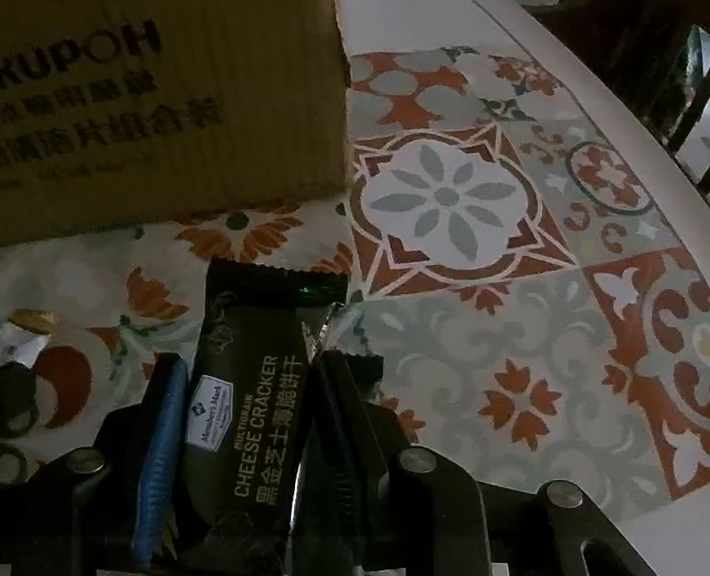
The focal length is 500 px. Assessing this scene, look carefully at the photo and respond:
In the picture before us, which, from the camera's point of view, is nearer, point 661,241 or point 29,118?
point 29,118

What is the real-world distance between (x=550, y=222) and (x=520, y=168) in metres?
0.036

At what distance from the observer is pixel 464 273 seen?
19.0 centimetres

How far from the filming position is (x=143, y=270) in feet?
0.625

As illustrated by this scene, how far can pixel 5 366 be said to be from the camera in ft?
0.442

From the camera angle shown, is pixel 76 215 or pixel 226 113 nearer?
pixel 226 113

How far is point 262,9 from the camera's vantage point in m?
0.138

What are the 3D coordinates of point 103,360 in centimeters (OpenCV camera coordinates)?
(-8.9, 2.8, 16.4)

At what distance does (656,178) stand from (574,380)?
13.2 centimetres

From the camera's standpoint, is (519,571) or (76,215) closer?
(519,571)

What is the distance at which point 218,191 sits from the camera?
0.197 m

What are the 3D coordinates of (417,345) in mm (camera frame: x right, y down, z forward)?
(22, 20, 171)

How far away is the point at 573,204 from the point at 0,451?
9.95 inches

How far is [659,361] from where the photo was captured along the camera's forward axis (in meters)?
0.163

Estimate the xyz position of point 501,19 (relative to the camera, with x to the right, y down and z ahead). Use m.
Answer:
(0.122, -0.198, 0.335)

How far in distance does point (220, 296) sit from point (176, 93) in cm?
7.8

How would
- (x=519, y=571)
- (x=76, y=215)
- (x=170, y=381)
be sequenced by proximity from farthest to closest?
1. (x=76, y=215)
2. (x=170, y=381)
3. (x=519, y=571)

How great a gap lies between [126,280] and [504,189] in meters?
0.168

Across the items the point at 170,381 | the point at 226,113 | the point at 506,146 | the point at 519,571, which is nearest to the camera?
the point at 519,571

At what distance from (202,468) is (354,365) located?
2.52 inches

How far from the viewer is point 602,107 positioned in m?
0.259

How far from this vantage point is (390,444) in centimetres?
8.7

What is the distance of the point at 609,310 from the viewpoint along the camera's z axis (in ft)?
0.583
